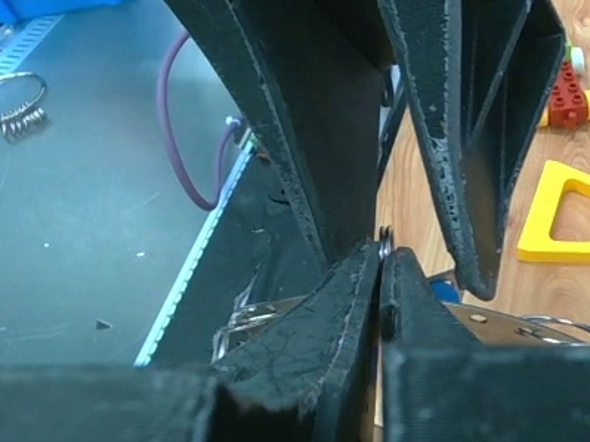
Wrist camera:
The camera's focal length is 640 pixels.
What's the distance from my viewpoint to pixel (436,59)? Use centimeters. 13.2 centimeters or so.
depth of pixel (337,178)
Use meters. Approximately 0.174 meters.
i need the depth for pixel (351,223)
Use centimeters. Roughly 17.6 centimeters.
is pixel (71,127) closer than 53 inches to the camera yep
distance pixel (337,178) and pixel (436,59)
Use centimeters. About 5.1 centimeters, straight-line.
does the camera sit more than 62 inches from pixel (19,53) nope
